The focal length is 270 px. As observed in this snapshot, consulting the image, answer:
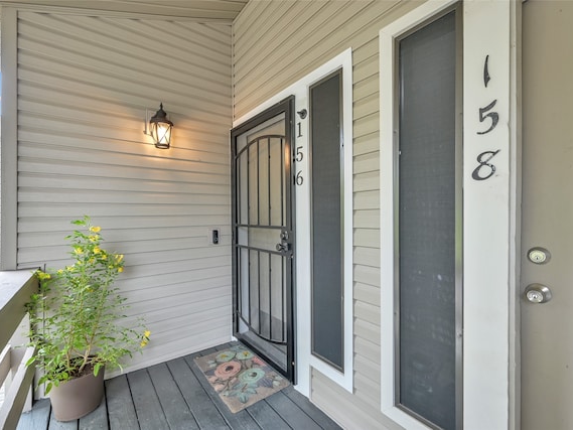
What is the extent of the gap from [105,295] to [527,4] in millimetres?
2857

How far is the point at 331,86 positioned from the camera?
1705 millimetres

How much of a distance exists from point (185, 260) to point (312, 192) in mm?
1461

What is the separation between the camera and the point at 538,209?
1007mm

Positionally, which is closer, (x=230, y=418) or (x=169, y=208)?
(x=230, y=418)

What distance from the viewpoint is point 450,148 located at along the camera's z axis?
117 cm

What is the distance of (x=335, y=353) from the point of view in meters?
1.73

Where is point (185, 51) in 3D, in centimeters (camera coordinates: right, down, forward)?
(-95, -155, 257)

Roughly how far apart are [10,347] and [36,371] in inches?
11.0

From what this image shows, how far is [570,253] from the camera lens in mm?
952

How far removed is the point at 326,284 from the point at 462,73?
1.33m

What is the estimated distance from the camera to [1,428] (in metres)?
1.28

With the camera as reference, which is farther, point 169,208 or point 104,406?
point 169,208

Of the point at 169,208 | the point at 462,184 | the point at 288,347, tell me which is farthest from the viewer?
the point at 169,208

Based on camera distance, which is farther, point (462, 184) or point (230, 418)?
point (230, 418)

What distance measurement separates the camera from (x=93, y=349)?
2146mm

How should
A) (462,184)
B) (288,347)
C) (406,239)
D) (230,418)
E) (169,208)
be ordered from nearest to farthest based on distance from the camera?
(462,184) < (406,239) < (230,418) < (288,347) < (169,208)

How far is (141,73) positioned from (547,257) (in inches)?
117

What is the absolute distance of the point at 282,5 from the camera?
2.09m

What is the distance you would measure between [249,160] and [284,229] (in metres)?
0.85

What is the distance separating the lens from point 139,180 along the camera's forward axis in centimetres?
235

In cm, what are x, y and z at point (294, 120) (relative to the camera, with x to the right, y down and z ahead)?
(6, -69, 197)

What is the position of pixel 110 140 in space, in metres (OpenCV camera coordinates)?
(-1.45, -0.61, 2.23)
